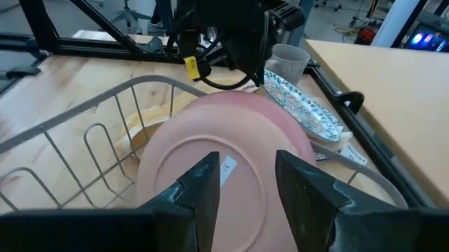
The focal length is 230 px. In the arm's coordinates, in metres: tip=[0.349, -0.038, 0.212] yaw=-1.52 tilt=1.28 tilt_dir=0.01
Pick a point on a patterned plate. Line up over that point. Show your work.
Patterned plate: pixel (326, 129)
Going straight down, the gripper lands: below the picture
Error right in the picture ~ 0.189 m
Error up in the picture ~ 0.244 m
Picture right, in the arm's axes = (cos(yaw), sin(yaw)) = (cos(-1.52), sin(-1.52)) = (0.051, -0.999)
Picture up, in the arm's axes = (-sin(yaw), cos(yaw)) = (0.999, 0.051)
Move = error right * picture right + error up * picture up = 0.189 * (0.051, -0.999) + 0.244 * (0.999, 0.051) = (0.253, -0.176) m
New position = tip + move = (0.349, -0.038) + (0.253, -0.176) = (0.602, -0.214) m
Distance to move = sqrt(0.253**2 + (-0.176)**2) = 0.308 m
Lined up before the move (within 0.02 m)? 0.308 >= 0.02, so no
